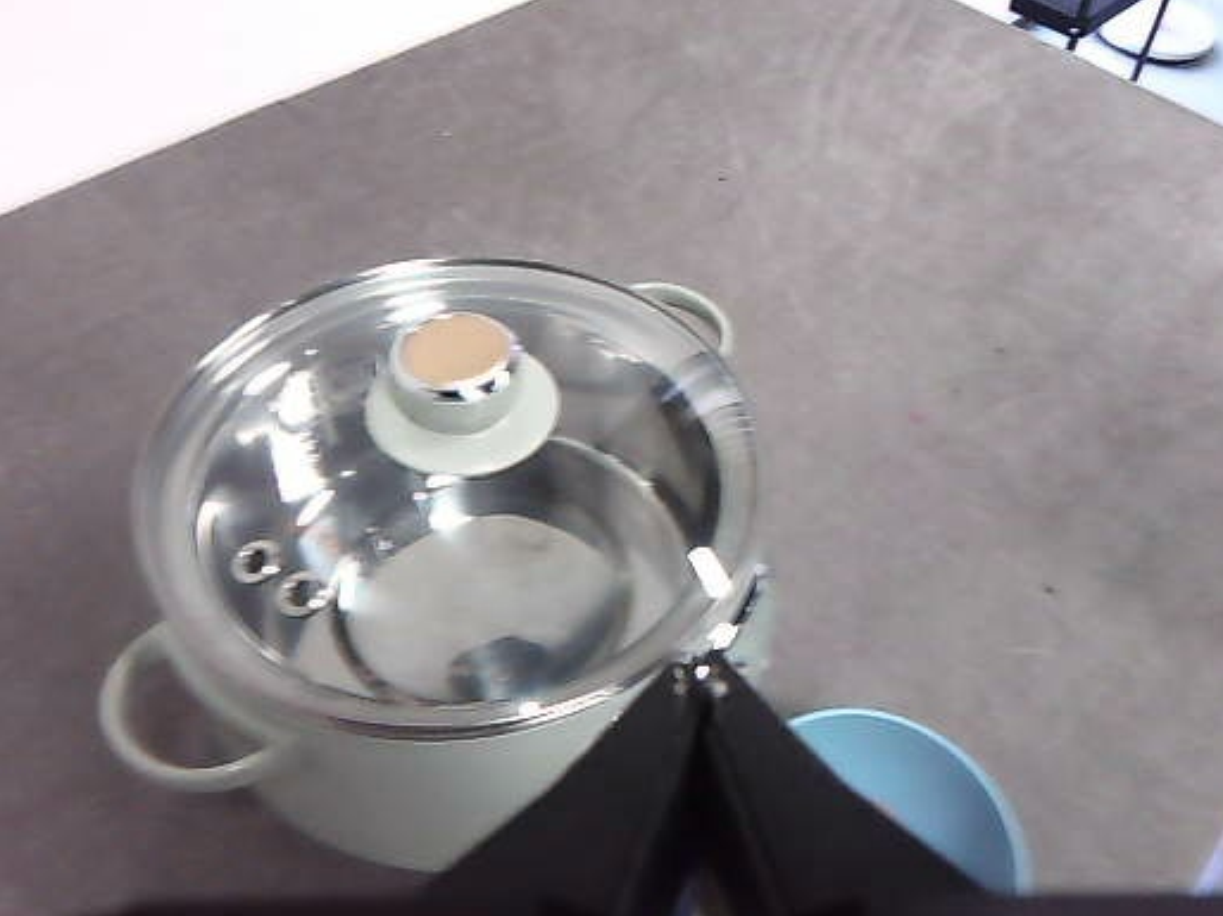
(1) Planning a pinch grasp: is the lid at 446,498 narrower than the 0.6 metres finger gap? Write 1 for yes and 0 for no.
Solution: 1
(2) What's the depth of the lid at 446,498 in this frame?
Solution: 0.509 metres.
